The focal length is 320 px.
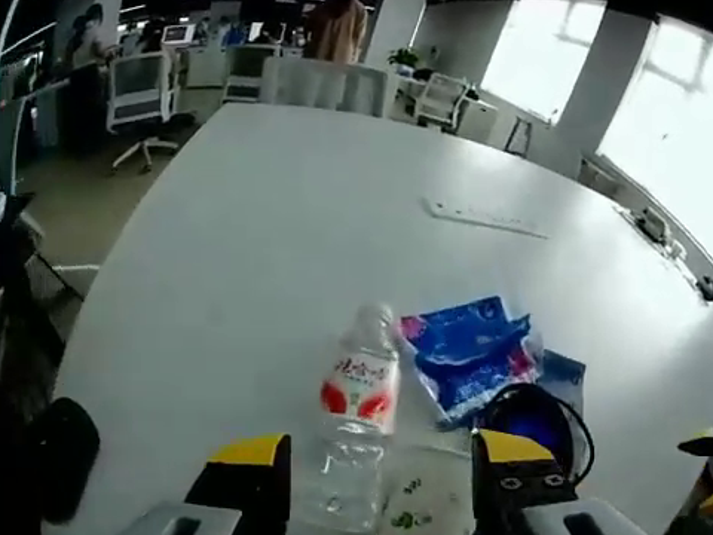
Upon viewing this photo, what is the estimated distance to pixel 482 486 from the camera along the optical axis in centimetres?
7.1

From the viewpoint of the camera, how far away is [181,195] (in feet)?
1.28

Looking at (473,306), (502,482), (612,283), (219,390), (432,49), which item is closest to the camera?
(502,482)

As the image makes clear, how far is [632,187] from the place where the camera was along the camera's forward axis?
69.85 inches

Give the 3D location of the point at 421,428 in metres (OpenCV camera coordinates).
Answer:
(0.049, 0.124, 0.216)

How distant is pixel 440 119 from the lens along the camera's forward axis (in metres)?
3.01

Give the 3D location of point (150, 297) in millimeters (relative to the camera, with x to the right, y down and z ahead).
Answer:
(-198, 23, 254)

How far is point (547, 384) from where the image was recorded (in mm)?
256

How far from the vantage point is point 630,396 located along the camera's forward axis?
273 mm

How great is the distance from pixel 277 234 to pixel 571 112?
3.37 meters

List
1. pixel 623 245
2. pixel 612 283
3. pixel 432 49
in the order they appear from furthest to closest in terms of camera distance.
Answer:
1. pixel 432 49
2. pixel 623 245
3. pixel 612 283

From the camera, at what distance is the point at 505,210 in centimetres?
59.1

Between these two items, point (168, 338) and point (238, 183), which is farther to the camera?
point (238, 183)

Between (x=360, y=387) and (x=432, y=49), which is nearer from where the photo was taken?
(x=360, y=387)

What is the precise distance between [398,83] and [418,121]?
0.53 m

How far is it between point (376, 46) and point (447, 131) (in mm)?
2696

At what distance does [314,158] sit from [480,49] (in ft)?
15.65

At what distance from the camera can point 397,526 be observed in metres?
0.12

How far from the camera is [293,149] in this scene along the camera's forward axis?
578mm

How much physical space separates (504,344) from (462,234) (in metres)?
0.24

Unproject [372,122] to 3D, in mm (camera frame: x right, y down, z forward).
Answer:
(39, -432, 866)

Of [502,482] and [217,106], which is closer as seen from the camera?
[502,482]

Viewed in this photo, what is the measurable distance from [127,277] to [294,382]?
0.696 feet
